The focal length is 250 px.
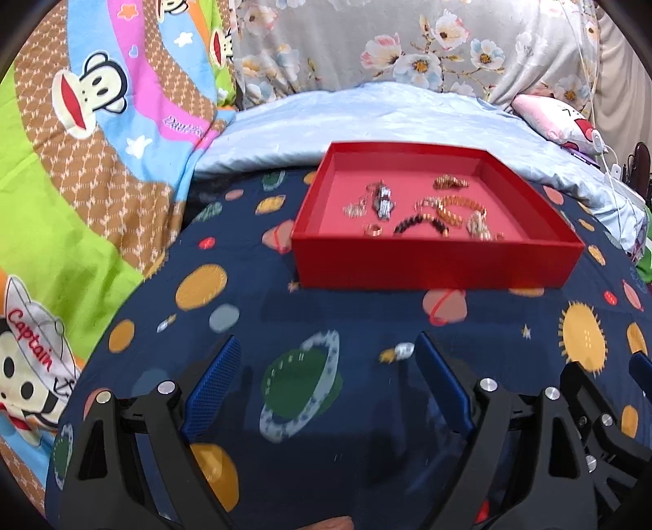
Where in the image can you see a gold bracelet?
(457,208)

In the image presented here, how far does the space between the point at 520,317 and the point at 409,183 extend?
0.226 m

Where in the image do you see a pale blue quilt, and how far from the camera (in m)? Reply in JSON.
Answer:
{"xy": [367, 118], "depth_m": 0.499}

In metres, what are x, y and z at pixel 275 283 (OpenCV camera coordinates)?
(-0.041, 0.015, 0.198)

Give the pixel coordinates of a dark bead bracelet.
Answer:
(420, 219)

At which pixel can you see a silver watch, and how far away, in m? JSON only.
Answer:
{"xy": [384, 201], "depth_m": 0.262}

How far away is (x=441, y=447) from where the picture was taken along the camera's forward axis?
9.6 cm

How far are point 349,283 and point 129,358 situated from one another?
0.190m

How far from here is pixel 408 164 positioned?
1.080 ft

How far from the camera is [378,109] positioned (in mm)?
620

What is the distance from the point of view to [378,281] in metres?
0.175

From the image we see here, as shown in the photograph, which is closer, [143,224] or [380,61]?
[143,224]

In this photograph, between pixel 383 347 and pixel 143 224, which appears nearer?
pixel 383 347

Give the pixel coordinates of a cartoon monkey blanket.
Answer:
(82, 163)

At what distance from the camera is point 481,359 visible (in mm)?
129

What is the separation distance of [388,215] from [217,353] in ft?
0.696

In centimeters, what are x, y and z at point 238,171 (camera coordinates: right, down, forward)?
(-14.4, -15.5, 37.8)

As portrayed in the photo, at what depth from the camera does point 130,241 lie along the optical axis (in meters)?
0.273

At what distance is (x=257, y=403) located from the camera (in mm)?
126

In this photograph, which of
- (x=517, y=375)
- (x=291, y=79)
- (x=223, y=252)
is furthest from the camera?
(x=291, y=79)

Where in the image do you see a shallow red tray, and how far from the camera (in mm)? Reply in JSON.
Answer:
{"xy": [436, 263], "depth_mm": 156}

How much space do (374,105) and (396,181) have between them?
1.799 feet

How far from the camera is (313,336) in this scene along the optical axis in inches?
6.19
